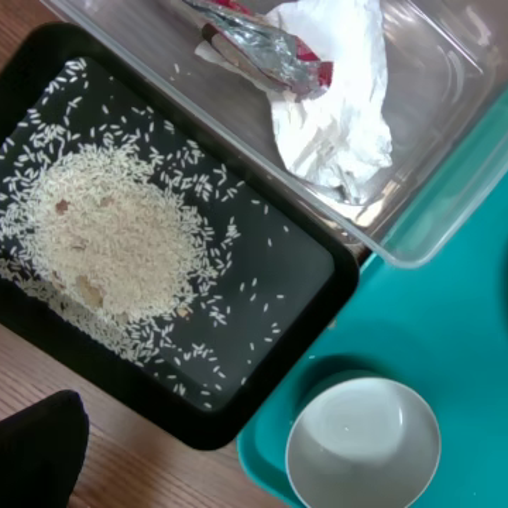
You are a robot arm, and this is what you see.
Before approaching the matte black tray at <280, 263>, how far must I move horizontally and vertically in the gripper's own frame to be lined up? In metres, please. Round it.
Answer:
Go 0.02 m left and 0.09 m down.
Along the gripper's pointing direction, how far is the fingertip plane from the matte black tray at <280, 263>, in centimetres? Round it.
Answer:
25 cm more.
